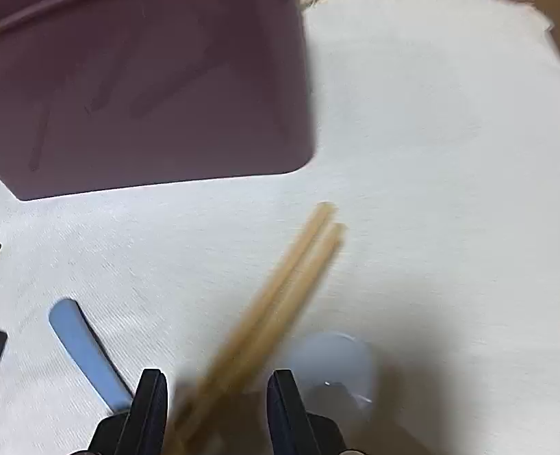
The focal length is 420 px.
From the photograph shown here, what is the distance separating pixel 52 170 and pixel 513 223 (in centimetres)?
21.9

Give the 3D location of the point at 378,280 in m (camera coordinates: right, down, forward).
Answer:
(0.037, 0.019, 0.155)

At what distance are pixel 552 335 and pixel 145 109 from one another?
18.2 cm

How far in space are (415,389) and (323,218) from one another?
0.08 m

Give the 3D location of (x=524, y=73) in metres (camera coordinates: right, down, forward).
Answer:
(0.154, -0.097, 0.217)

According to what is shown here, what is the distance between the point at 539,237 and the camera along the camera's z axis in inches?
6.10

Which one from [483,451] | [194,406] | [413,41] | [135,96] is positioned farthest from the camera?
[413,41]

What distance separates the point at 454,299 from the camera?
14.5 centimetres

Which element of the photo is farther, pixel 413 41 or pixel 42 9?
pixel 413 41

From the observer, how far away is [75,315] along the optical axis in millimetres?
159

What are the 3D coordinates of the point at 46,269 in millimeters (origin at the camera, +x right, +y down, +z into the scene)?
(-112, 19, 181)

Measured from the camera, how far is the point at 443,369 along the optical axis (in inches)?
5.16

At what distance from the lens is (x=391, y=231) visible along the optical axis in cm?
16.6

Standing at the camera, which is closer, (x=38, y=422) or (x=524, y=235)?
(x=38, y=422)

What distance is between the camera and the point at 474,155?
18.4 centimetres

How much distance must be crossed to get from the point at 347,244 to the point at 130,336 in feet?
0.30

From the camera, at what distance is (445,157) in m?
0.18

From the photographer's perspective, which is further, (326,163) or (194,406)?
(326,163)

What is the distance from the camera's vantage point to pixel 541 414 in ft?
0.38

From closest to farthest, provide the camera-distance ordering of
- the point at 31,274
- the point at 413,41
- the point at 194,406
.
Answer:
the point at 194,406 < the point at 31,274 < the point at 413,41

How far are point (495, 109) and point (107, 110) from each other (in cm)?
19.3

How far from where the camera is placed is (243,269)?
165 mm

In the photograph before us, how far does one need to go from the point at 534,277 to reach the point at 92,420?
18.0 cm
